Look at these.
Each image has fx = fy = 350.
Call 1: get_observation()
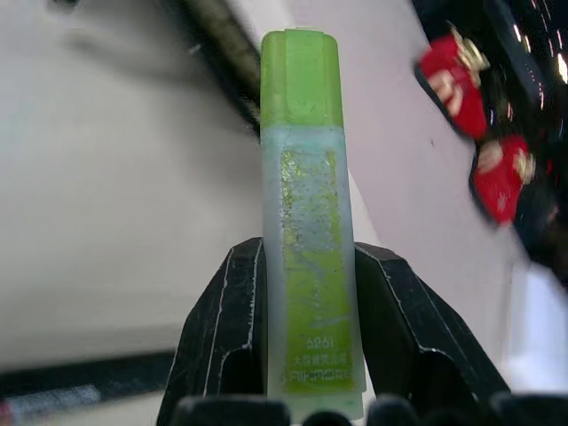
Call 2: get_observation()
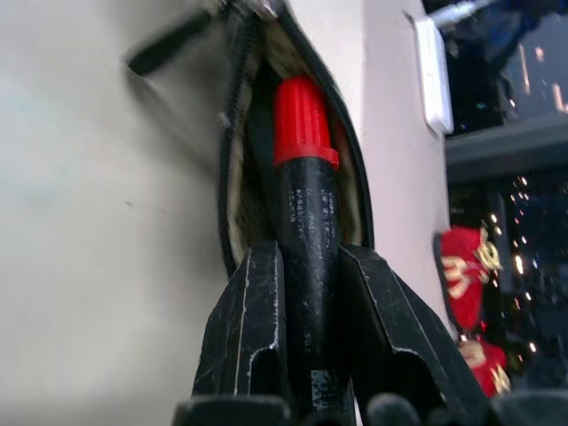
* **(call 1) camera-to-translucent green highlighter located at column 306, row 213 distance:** 9.1 cm
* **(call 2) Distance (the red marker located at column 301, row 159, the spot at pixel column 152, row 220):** 8.3 cm
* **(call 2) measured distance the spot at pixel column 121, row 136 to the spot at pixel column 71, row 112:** 2.1 cm
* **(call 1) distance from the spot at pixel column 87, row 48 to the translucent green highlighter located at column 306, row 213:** 17.8 cm
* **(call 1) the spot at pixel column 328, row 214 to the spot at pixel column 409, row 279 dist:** 2.7 cm
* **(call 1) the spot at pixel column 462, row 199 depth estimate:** 50.3 cm
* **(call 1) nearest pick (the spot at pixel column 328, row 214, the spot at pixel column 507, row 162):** the spot at pixel column 328, row 214
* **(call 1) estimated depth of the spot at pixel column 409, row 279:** 7.3 cm
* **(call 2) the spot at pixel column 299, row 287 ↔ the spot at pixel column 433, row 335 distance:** 3.2 cm
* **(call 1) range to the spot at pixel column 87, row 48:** 19.2 cm
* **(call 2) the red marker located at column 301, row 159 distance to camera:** 10.1 cm
